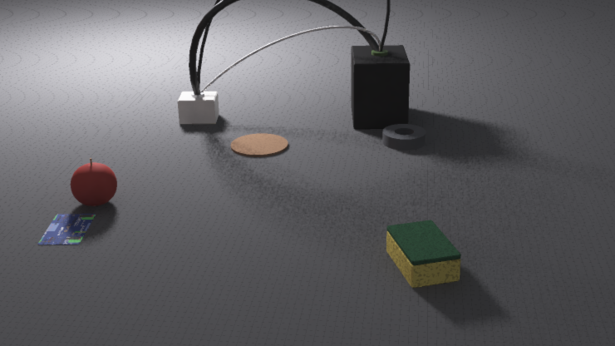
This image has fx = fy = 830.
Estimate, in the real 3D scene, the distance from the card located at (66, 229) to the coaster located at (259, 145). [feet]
1.2 feet

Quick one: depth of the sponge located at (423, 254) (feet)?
3.1 feet

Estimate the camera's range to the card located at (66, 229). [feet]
3.6 feet

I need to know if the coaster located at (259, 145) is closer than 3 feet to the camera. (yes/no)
No

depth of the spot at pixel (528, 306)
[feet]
3.0 feet

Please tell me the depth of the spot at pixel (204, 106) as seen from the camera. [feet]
4.7 feet

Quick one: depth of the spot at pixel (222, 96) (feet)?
5.2 feet

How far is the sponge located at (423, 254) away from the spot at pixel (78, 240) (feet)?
1.5 feet

